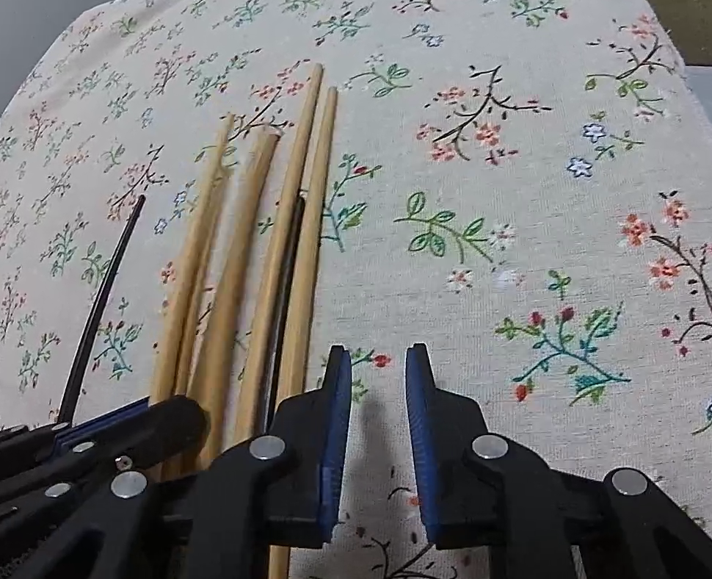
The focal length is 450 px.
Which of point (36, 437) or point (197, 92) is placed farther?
point (197, 92)

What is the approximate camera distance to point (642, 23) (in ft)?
0.522

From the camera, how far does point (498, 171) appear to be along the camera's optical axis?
158 millimetres

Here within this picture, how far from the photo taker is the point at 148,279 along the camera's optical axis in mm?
211

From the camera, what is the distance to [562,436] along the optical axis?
0.379ft

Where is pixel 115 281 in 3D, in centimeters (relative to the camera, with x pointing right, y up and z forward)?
(-13.1, 0.2, 22.2)

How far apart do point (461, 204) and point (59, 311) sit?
239mm

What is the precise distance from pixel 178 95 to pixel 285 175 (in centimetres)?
14.1

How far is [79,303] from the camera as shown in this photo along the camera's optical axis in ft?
0.753

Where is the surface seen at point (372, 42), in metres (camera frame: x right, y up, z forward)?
(0.008, 0.131, 0.215)

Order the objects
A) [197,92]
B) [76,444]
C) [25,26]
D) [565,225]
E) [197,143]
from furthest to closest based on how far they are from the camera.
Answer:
[25,26] > [197,92] > [197,143] > [565,225] > [76,444]

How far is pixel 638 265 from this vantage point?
0.124 meters

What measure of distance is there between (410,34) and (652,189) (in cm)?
14.6

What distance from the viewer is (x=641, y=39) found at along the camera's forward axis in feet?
0.506

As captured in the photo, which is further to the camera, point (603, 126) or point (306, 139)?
point (306, 139)

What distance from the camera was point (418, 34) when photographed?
0.673 ft

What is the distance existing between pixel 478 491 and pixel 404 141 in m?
0.146

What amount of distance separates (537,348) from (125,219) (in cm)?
22.9

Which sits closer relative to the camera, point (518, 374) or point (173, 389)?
point (518, 374)

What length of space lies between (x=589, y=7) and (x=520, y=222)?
132 millimetres

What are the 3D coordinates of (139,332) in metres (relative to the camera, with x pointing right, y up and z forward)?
(-0.104, -0.022, 0.200)

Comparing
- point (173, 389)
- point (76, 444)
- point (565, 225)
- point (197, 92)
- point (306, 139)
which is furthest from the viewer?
point (197, 92)

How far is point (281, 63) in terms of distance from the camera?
0.786 ft
